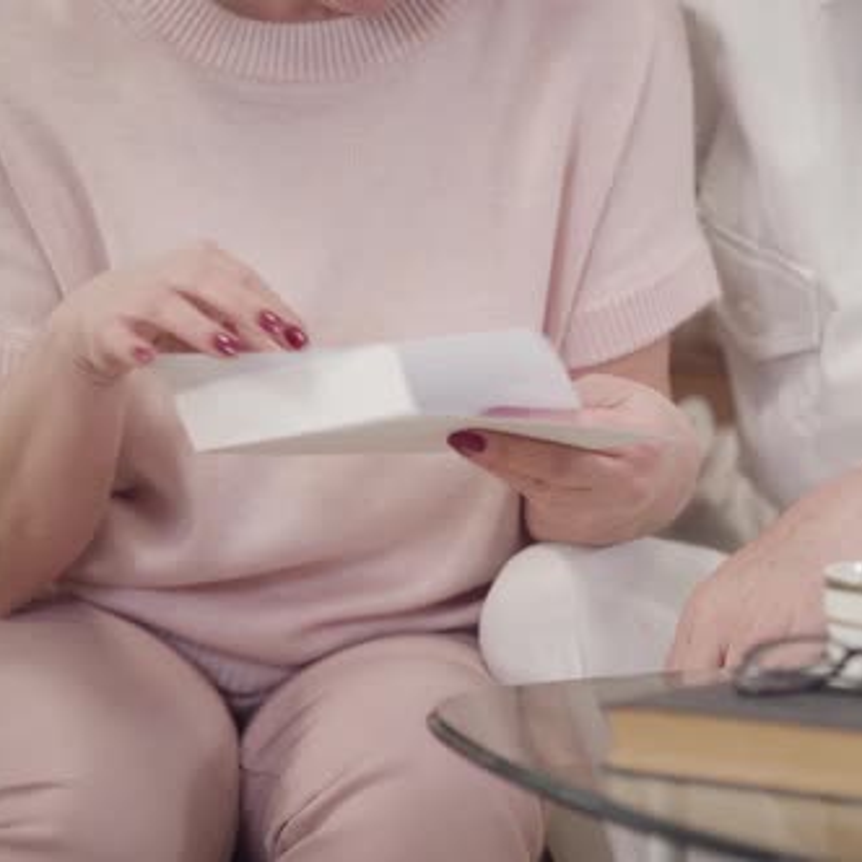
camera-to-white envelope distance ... 1.5 m
